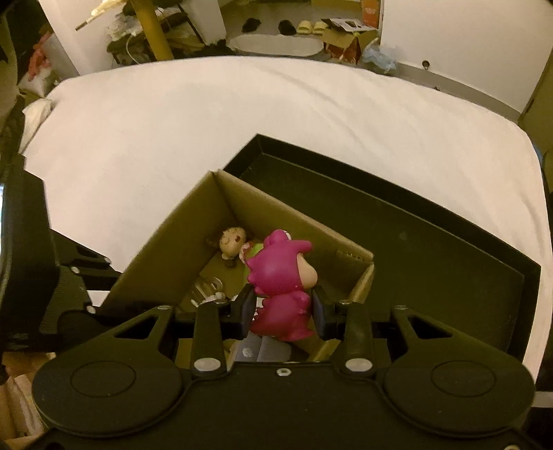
closer to camera (the spot at pixel 419,70 vs the spot at pixel 261,31) ... the spot at pixel 419,70
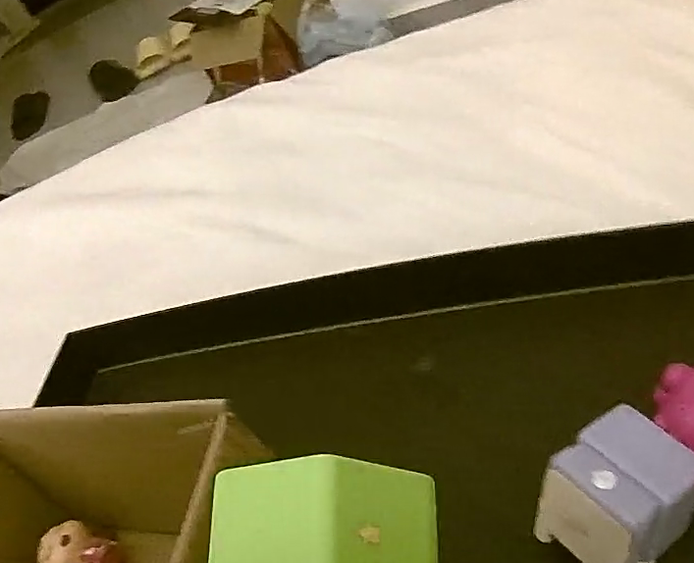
closer to camera (the spot at pixel 396,421 vs the spot at pixel 434,162) ... the spot at pixel 396,421
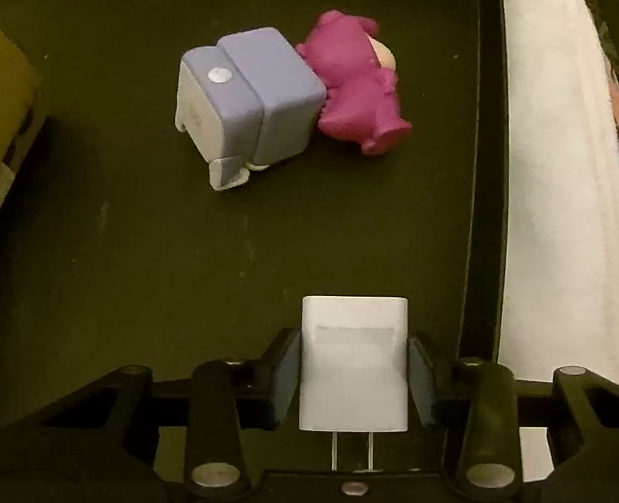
closer to camera (the spot at pixel 114,255 vs the spot at pixel 120,11) ... the spot at pixel 114,255
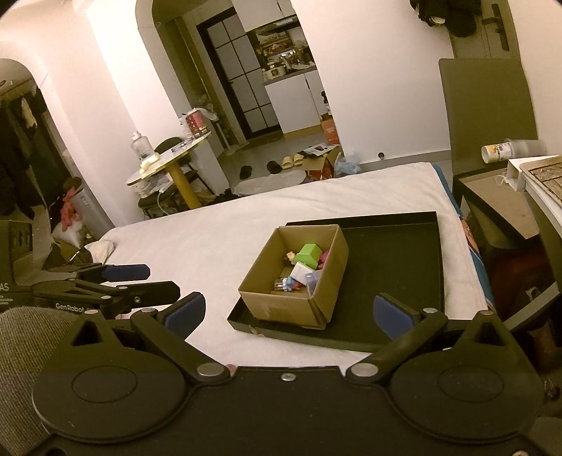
closer to camera (the spot at pixel 361,383 vs the spot at pixel 485,84) ... the spot at pixel 361,383
